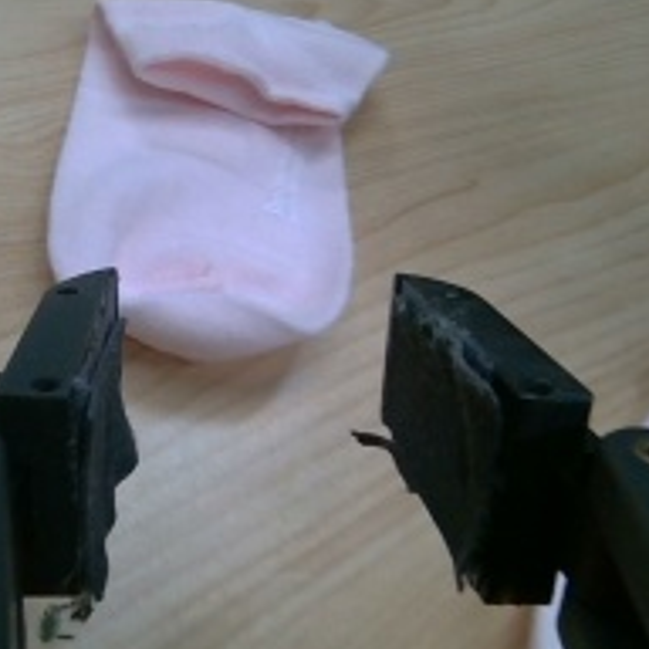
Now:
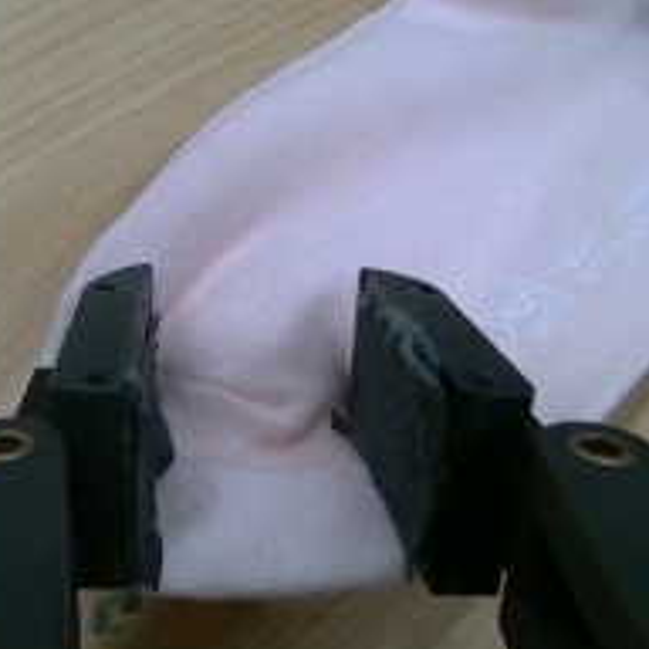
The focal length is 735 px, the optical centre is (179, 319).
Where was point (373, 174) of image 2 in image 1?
out of view
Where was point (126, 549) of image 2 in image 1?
on the gripper
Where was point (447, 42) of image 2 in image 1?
out of view
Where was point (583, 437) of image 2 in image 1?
on the gripper
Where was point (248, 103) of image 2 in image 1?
hidden
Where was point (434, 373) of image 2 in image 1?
on the gripper
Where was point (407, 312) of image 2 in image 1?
on the gripper
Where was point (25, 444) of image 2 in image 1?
on the gripper
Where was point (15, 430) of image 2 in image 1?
on the gripper
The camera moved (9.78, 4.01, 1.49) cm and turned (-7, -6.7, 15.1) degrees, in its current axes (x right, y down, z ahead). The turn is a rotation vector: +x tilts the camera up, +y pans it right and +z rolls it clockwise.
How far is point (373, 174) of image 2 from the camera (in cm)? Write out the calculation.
Match in image 1: out of view, so can't triangulate
Depth by eye ≈ 11.9 cm
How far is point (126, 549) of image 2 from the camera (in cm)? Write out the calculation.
Match in image 1: it moves with the camera, so can't triangulate
Depth by eye ≈ 7.5 cm
